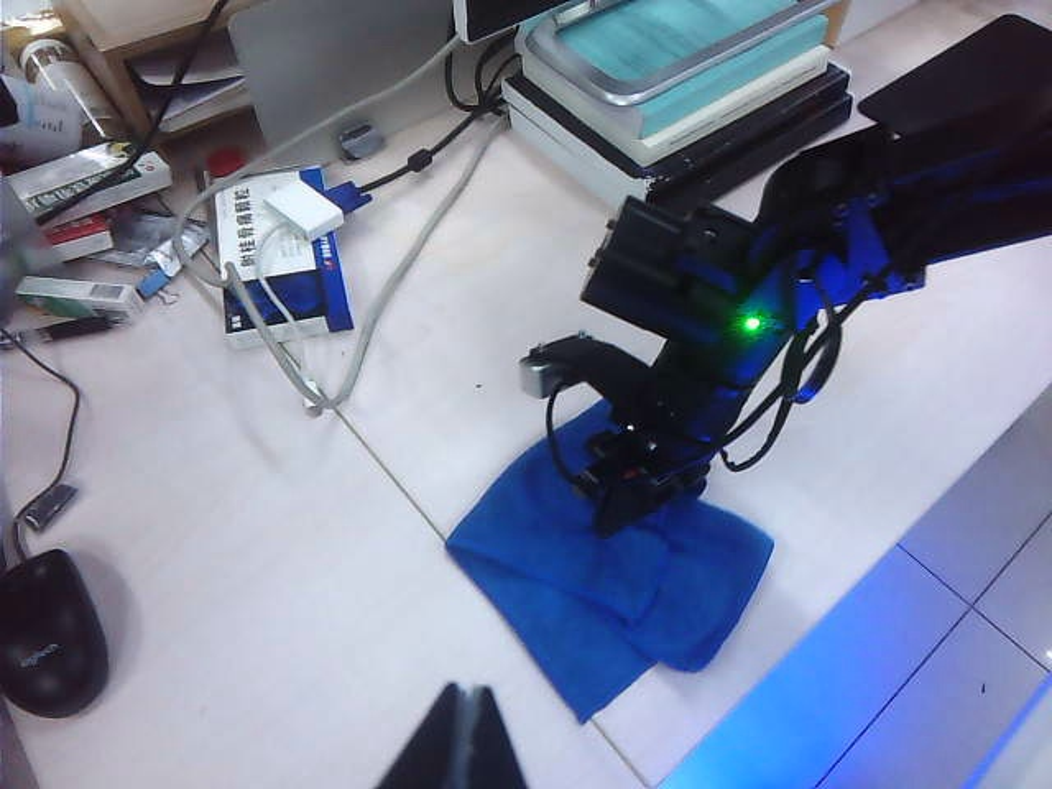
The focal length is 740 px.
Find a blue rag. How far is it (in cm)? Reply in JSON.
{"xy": [600, 609], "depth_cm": 48.9}
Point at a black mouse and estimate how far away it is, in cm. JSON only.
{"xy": [53, 641], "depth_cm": 44.4}
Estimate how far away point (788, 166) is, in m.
0.363
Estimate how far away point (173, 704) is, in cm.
45.6
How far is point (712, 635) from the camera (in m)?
0.476
